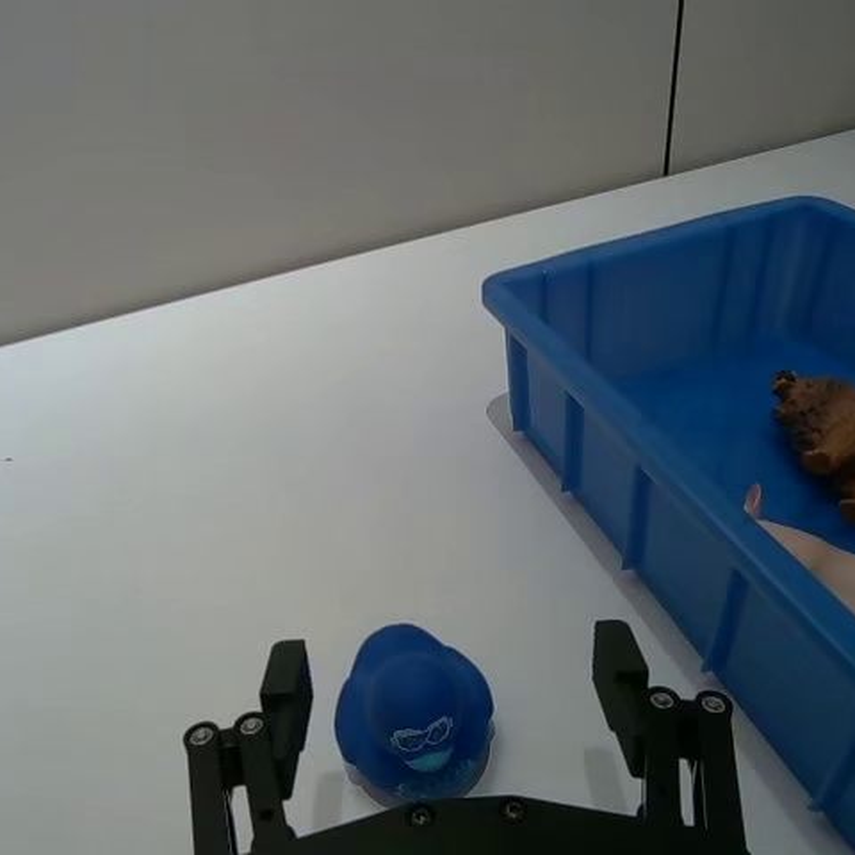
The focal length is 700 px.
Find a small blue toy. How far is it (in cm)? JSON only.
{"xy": [414, 704], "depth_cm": 17.7}
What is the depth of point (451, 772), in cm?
18.6
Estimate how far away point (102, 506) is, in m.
0.314
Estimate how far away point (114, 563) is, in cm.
28.7
